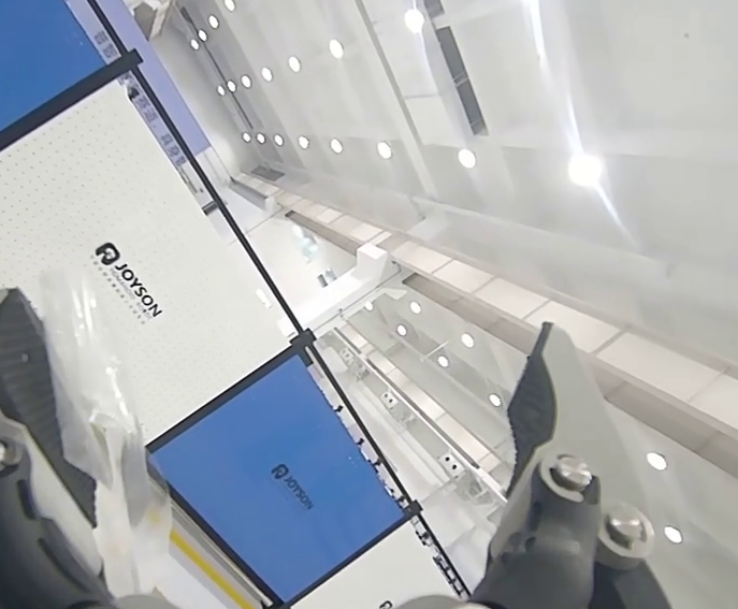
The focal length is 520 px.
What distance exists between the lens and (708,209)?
7993 millimetres

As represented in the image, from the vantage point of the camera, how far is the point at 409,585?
11.177 ft

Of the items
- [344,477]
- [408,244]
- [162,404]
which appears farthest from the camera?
[408,244]

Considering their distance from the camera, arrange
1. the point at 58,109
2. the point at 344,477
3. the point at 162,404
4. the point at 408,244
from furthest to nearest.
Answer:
the point at 408,244, the point at 344,477, the point at 162,404, the point at 58,109

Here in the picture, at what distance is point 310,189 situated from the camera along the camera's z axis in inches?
659.96

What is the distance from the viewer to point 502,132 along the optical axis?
10361 mm

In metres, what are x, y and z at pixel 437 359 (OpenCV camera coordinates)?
(1.853, 1.491, 14.398)

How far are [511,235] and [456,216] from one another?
1.678 m

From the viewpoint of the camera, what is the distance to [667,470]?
9.489 meters

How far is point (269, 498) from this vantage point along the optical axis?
109.32 inches

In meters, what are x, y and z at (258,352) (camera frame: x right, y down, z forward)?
(-0.537, 0.239, 2.493)

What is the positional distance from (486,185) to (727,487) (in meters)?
6.880

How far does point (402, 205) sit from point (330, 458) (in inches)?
470.77

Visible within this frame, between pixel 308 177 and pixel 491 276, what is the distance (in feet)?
24.154

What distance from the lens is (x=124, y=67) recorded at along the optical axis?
73.95 inches

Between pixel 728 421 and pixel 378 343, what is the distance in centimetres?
857.2

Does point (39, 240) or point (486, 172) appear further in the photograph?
point (486, 172)

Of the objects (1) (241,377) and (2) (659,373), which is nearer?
(1) (241,377)

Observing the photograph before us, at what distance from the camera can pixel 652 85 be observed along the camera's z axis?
301.51 inches

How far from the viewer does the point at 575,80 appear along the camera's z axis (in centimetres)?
855.9

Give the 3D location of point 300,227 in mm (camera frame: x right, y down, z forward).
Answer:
(-2083, -2391, 15773)

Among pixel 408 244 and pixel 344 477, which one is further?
pixel 408 244

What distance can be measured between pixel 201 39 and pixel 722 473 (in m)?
16.151
